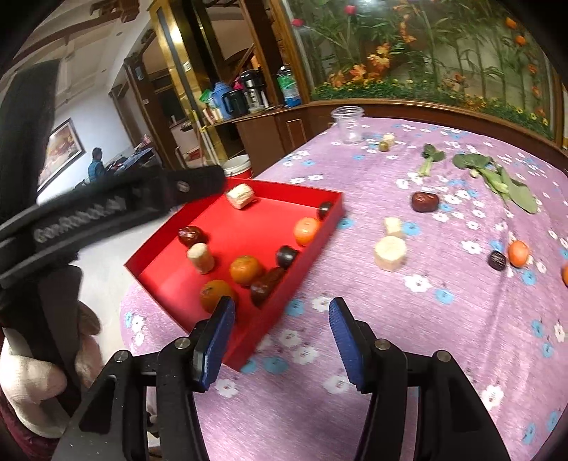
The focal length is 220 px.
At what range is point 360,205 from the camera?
0.290m

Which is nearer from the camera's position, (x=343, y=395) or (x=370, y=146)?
(x=343, y=395)

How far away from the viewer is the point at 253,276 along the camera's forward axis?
0.221 metres

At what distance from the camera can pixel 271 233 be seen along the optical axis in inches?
11.35

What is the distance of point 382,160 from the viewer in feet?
1.216

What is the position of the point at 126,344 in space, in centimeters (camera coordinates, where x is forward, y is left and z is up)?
(20.8, 20.0, -13.0)

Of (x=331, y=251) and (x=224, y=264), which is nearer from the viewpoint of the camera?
(x=331, y=251)

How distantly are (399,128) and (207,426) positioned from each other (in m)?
0.725

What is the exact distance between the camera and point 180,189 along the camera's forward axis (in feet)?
0.292

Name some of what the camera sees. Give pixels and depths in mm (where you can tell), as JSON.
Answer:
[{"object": "pale chunk", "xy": [389, 252], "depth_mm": 193}, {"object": "red date", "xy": [425, 202], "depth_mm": 235}, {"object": "dark plum", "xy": [496, 260]}, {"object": "purple flowered tablecloth", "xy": [444, 336], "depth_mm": 134}]

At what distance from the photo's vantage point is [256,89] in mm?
1490

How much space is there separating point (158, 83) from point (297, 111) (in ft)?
13.265

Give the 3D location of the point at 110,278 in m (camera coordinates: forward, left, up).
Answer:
(1.745, 1.776, -0.351)

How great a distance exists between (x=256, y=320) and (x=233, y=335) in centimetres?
4.3

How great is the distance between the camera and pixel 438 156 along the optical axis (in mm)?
336

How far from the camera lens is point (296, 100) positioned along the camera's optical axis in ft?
4.183

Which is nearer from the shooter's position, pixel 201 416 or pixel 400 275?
pixel 201 416

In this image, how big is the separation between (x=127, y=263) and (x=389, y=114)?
4.561 ft
